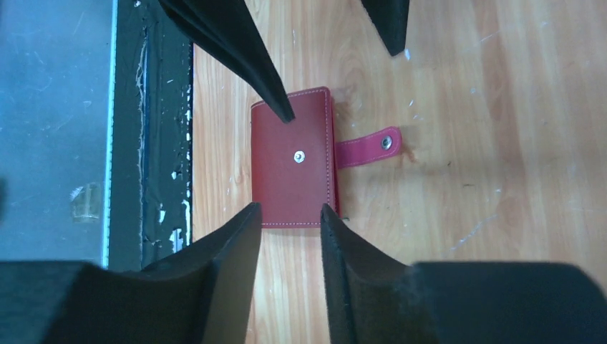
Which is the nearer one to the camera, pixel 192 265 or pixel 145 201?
pixel 192 265

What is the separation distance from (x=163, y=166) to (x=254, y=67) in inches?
9.23

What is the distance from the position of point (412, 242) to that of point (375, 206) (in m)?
0.04

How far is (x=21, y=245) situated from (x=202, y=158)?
1.079ft

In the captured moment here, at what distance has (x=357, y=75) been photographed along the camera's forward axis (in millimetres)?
246

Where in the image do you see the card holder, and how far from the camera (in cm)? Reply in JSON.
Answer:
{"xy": [293, 158], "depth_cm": 23.4}

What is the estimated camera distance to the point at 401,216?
220 millimetres

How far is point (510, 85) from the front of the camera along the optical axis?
0.20 metres

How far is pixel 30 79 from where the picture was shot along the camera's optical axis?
46.0cm

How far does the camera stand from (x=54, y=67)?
17.11 inches

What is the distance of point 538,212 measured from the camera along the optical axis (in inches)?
7.35

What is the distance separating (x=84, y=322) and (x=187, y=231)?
11.29 inches

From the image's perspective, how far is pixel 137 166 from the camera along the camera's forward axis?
1.107ft

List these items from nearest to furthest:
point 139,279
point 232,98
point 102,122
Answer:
point 139,279, point 232,98, point 102,122

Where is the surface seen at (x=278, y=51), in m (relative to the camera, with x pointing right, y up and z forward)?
(-0.021, 0.108, 0.280)

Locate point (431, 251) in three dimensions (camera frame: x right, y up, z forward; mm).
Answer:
(89, -55, 209)

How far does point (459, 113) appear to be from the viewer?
0.21 m

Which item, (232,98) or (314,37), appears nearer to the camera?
(314,37)
